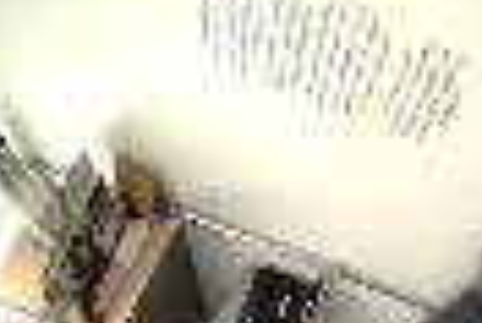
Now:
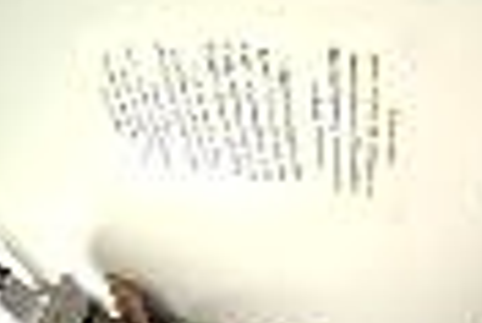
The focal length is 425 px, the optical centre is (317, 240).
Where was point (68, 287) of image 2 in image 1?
[83, 163]
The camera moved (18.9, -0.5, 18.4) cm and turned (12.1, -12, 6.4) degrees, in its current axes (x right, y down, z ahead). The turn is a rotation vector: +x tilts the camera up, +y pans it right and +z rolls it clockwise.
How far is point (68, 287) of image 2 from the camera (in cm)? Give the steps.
Match in image 1: (83, 163)
Lens distortion: too large to triangulate
Estimated depth ≈ 83.5 cm
